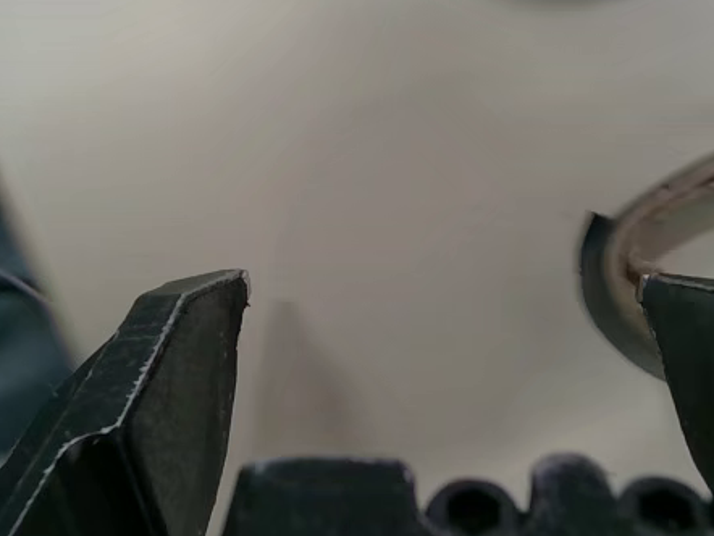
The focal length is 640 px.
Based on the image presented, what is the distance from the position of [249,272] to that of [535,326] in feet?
0.182

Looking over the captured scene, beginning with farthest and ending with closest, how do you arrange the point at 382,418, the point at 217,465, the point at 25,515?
the point at 382,418, the point at 217,465, the point at 25,515

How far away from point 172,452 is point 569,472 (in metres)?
0.041

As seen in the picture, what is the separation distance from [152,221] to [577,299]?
0.084 meters

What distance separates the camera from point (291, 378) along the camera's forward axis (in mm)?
119

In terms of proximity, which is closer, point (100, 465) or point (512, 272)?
point (100, 465)

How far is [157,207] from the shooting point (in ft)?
0.422

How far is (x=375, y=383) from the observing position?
0.119 metres

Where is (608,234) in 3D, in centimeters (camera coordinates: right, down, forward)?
(4.9, -0.7, 12.2)

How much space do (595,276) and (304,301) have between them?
5.6cm

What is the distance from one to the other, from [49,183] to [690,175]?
0.127m

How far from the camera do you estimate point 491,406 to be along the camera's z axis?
0.380 feet

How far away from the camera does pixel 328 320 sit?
0.122 m

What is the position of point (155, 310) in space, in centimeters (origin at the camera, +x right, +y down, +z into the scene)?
(-2.4, 0.5, 7.7)

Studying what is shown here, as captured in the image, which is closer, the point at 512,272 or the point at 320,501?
the point at 320,501

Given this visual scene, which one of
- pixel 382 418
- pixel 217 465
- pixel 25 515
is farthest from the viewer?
pixel 382 418

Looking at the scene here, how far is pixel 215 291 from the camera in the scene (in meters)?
0.091

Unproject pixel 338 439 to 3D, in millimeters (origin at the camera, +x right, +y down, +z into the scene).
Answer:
(-3, 31, 116)

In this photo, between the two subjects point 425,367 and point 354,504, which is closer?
point 354,504

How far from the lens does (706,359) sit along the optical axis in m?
0.082

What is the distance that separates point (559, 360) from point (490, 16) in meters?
0.073

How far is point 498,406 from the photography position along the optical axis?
0.116 meters

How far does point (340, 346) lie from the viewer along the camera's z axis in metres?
0.120
